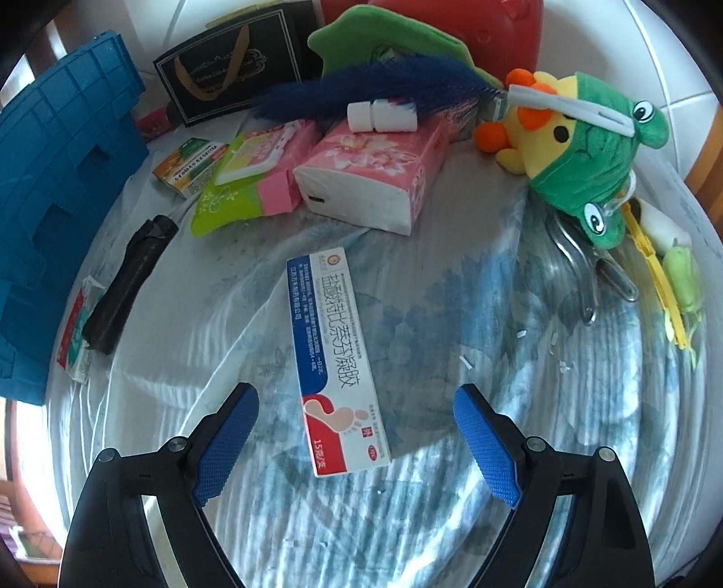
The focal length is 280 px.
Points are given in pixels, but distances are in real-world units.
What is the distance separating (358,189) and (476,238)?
9.4 cm

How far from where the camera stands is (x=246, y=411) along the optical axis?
9.8cm

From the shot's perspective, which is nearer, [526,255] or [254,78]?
[526,255]

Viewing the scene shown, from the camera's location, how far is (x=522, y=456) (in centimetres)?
6.3

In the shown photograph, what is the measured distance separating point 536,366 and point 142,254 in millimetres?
338

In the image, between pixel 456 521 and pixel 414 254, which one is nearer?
pixel 456 521

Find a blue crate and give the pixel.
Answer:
(50, 181)

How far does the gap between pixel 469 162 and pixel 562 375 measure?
207 mm

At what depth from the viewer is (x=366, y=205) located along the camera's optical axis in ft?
0.609

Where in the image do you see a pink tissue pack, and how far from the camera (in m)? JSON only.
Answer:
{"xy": [374, 177], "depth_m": 0.164}

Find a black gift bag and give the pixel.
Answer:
[235,64]

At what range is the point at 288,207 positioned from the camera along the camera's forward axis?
0.655 ft

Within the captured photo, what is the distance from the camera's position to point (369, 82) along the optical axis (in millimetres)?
170

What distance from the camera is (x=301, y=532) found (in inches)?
4.97

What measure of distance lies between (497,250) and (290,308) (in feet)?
0.493

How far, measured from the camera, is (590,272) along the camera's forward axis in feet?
0.494

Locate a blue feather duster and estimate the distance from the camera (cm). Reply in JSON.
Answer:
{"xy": [384, 86], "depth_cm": 16.3}

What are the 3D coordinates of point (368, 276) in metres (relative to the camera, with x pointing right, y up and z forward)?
(0.009, 0.023, 0.191)

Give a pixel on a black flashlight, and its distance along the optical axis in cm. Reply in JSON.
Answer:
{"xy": [131, 280], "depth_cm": 20.0}

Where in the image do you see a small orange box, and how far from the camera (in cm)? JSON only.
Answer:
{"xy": [189, 167], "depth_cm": 26.7}

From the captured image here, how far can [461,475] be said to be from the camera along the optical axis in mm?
131

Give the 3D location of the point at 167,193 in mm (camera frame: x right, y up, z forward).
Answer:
(-244, 149, 278)

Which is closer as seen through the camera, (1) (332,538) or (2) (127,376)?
(1) (332,538)
